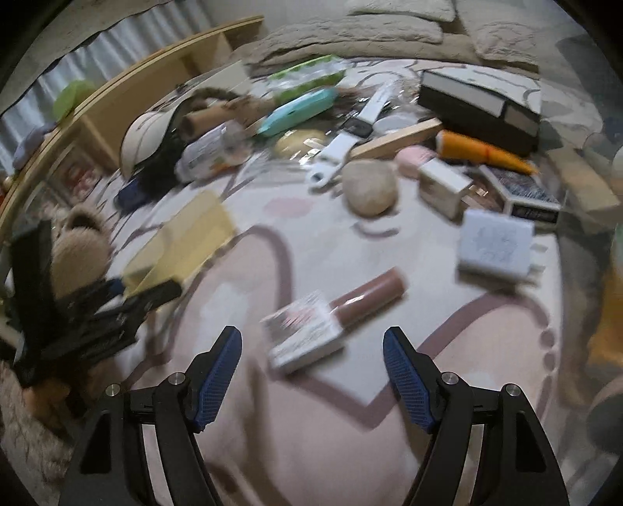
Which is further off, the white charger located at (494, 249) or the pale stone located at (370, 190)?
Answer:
It's the pale stone.
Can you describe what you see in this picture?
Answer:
Your open black gripper with blue pads is over a pale pink printed cloth, facing a brown tube resting against a small white box, with a clutter of small items behind them.
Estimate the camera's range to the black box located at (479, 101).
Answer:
Maybe 135 mm.
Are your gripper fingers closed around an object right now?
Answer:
No, your gripper fingers are open and not holding anything.
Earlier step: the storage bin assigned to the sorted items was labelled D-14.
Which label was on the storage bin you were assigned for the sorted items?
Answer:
D-14
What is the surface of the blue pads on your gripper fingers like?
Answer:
The blue pads have a ridged, textured surface.
